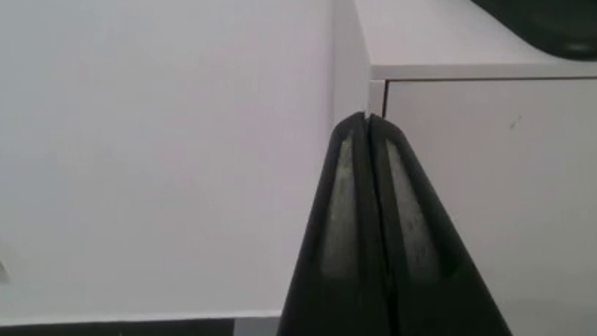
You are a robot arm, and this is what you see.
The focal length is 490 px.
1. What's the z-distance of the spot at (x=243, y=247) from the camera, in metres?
It's 0.774 m away.
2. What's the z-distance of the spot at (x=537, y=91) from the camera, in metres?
It's 0.275 m away.
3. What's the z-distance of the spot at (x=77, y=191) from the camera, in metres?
It's 0.689 m away.
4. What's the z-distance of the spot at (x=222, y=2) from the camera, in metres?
It's 0.525 m away.
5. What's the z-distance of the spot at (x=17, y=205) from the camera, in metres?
It's 0.701 m away.
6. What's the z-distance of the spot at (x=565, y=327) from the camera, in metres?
It's 0.466 m away.
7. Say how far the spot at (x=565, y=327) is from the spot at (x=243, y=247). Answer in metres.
~0.470 m
